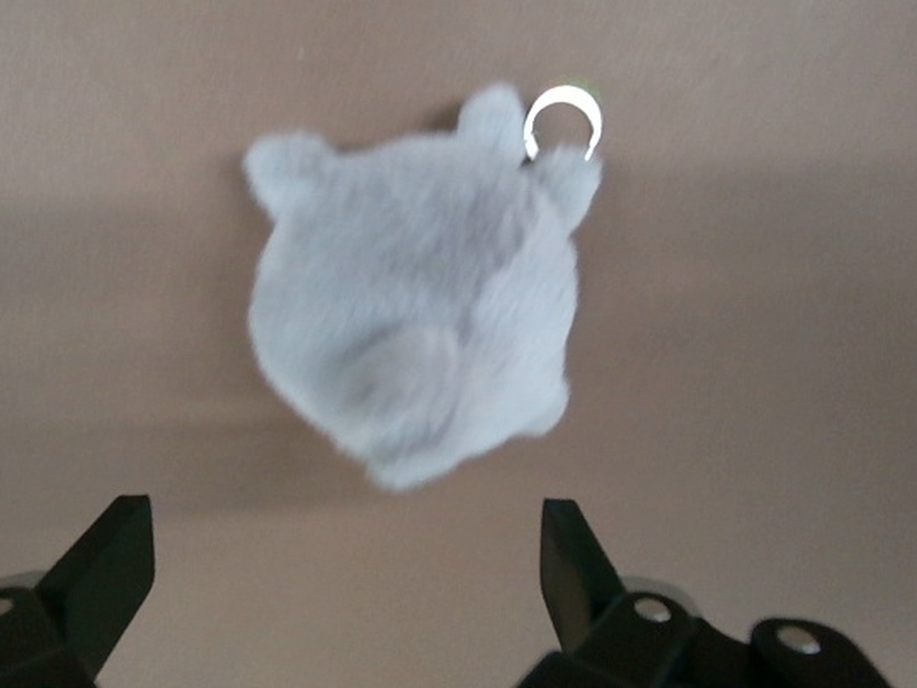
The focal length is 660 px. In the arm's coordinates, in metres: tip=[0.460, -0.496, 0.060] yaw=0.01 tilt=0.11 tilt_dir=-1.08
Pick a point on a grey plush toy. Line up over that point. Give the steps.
Grey plush toy: pixel (414, 300)
Going straight down, the gripper lands at: (348, 430)
Gap right in the image: about 0.018 m
Gap up in the image: about 0.059 m
Image right, in the arm's axes = (cos(yaw), sin(yaw)) = (cos(0.01), sin(0.01)) = (1.000, 0.010)
Image up, in the arm's axes = (-sin(yaw), cos(yaw)) = (-0.010, 1.000)
Move = gap right * image right + gap up * image up = 0.018 * (1.000, 0.010) + 0.059 * (-0.010, 1.000) = (0.017, 0.059) m
Target = tip + move = (0.460, -0.496) + (0.017, 0.059) = (0.477, -0.437) m
Length of the move = sqrt(0.017^2 + 0.059^2) = 0.061 m
Lined up before the move (within 0.02 m)? 0.061 >= 0.02, so no
